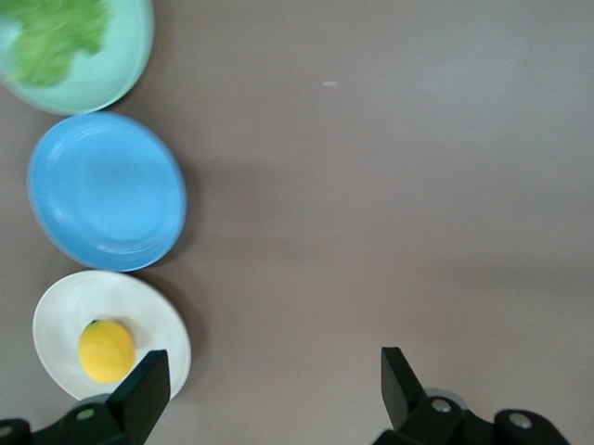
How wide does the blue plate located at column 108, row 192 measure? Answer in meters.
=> My estimate is 0.202 m.
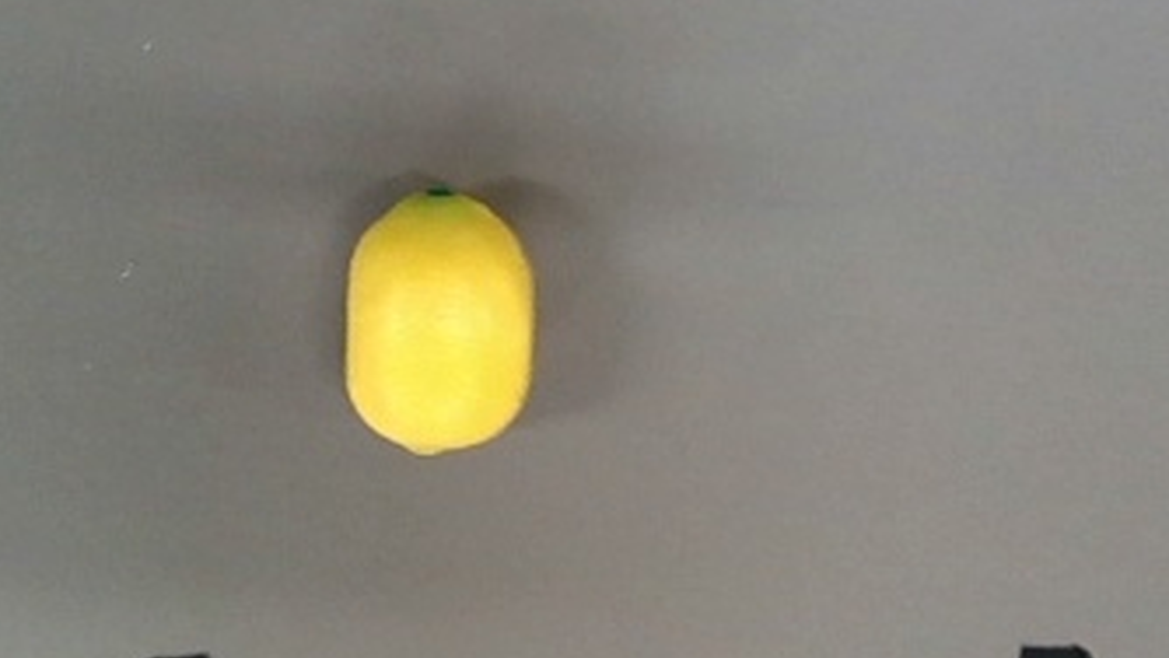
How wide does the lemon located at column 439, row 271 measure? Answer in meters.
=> My estimate is 0.057 m.
